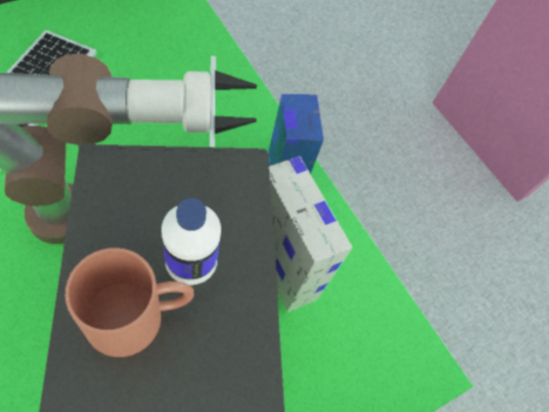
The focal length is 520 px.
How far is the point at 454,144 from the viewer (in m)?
2.302

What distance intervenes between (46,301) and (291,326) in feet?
1.388

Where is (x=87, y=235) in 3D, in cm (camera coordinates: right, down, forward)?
(-22.2, 3.5, 60.2)

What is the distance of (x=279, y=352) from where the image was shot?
1.873ft

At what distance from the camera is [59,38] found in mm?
1124

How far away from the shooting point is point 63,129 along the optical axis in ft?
2.288

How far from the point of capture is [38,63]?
3.560ft

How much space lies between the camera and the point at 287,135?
880 mm

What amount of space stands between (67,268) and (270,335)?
24.2 centimetres

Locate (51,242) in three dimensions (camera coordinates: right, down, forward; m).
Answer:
(-0.399, 0.065, 0.903)

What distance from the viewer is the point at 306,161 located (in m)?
0.941

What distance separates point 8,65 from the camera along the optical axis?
1.090 m

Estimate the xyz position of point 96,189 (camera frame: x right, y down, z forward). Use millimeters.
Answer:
(-221, -20, 632)

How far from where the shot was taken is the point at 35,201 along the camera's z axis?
79.1 centimetres
